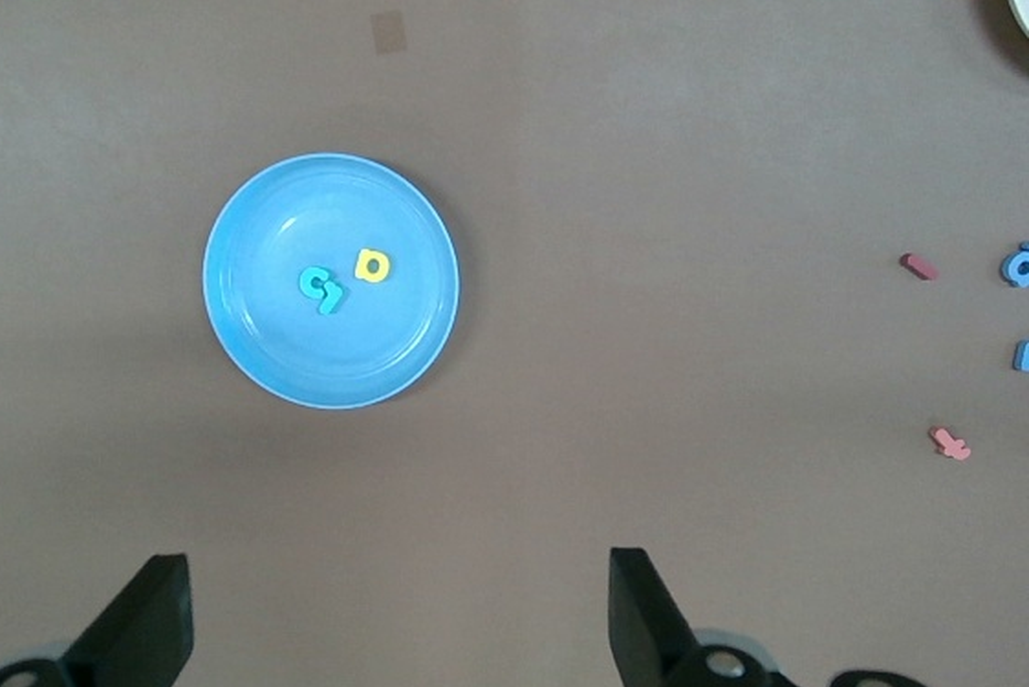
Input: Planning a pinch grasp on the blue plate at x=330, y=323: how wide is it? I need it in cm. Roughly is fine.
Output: approximately 20 centimetres
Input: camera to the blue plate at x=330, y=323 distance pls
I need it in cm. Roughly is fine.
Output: approximately 57 centimetres
